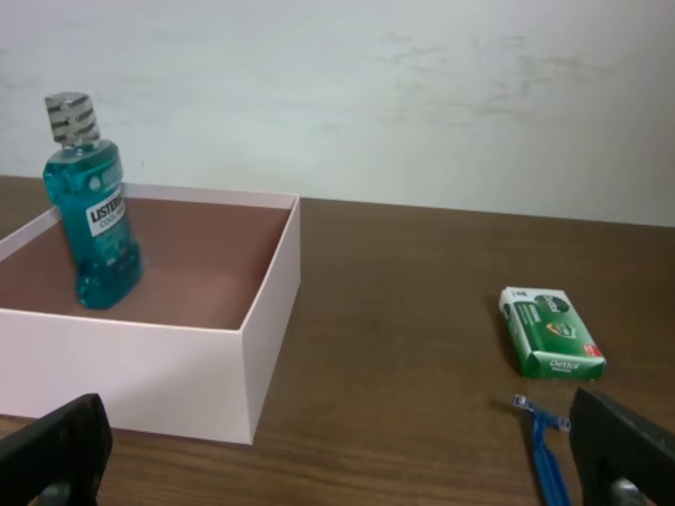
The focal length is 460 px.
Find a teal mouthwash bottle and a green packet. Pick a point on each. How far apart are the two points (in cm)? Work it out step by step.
Teal mouthwash bottle: pixel (83, 169), depth ~ 34.0 cm
Green packet: pixel (554, 345), depth ~ 34.0 cm
Difference in the image plane ~ 37.7 cm
Depth difference = 34.0 - 34.0 = 0.0 cm
Total distance = sqrt(difference in the image plane**2 + depth difference**2) = sqrt(37.7**2 + 0.0**2) = 37.7 cm
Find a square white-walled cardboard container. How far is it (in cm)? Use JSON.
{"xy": [180, 378], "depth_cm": 25.9}
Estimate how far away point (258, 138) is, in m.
0.61
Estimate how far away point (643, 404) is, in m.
0.33
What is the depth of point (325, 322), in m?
0.40
